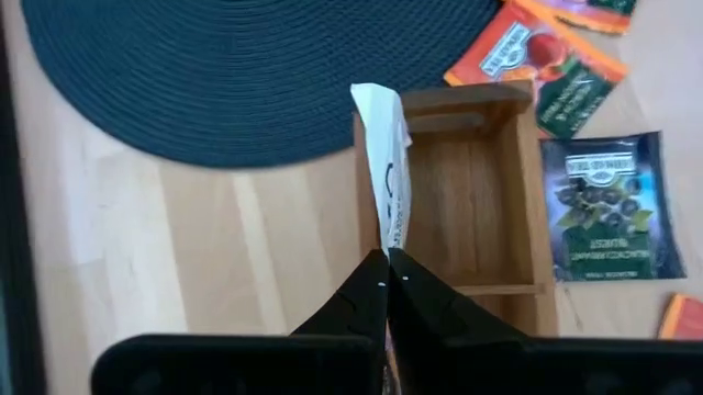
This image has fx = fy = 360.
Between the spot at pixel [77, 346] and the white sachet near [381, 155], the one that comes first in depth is the white sachet near [381, 155].
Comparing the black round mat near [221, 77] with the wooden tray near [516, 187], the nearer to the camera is the wooden tray.
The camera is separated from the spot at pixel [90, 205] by 235 mm.
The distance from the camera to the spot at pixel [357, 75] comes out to 214 mm.
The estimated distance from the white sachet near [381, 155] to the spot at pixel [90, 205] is 228 mm.
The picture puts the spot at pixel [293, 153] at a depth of 215 mm.
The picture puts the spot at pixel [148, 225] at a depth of 227 mm.
